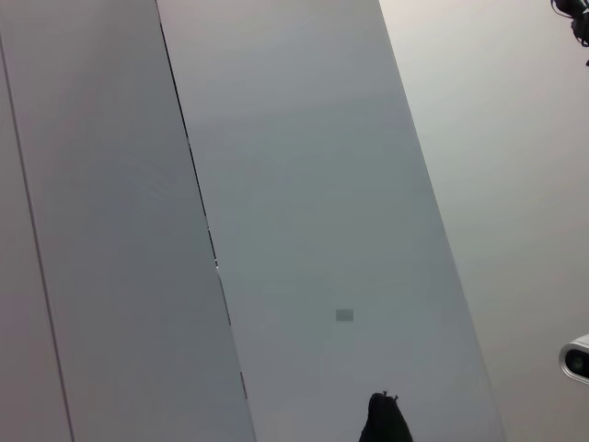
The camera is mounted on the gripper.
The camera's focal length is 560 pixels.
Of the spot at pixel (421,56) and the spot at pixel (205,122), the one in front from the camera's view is the spot at pixel (205,122).
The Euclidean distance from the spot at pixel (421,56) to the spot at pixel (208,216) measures 1.5 m.
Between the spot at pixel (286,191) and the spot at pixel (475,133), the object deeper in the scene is the spot at pixel (475,133).
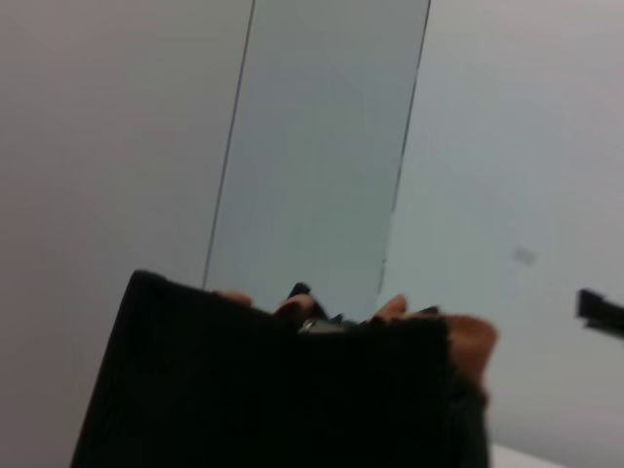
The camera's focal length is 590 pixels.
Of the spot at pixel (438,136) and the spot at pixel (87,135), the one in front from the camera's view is the spot at pixel (87,135).
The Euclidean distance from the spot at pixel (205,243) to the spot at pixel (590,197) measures 0.6 m.
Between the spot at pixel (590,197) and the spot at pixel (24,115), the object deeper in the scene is the spot at pixel (590,197).
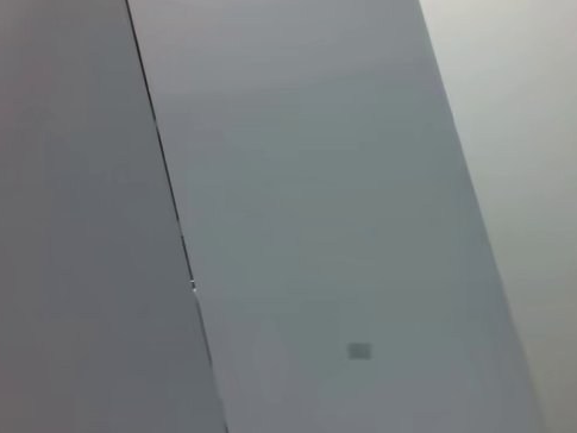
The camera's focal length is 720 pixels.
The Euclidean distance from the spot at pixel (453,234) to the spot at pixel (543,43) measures 1.4 m.
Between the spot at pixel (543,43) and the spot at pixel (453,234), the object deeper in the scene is the spot at pixel (543,43).
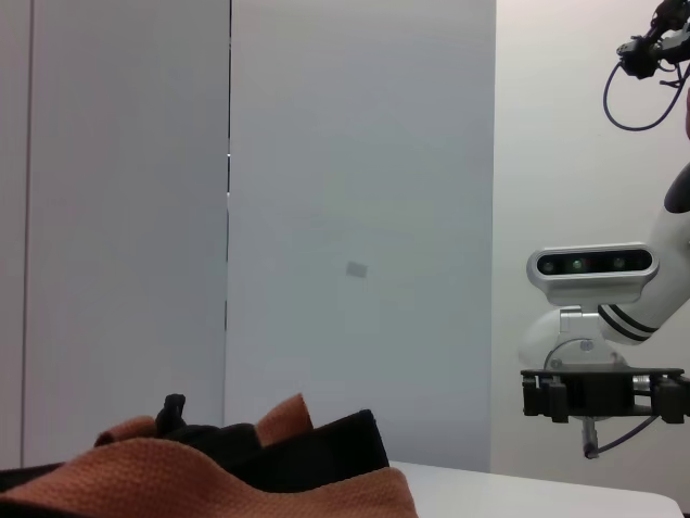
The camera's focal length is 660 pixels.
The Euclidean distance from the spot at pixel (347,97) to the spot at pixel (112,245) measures 0.4 m.
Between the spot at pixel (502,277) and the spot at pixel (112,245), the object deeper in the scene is the spot at pixel (502,277).
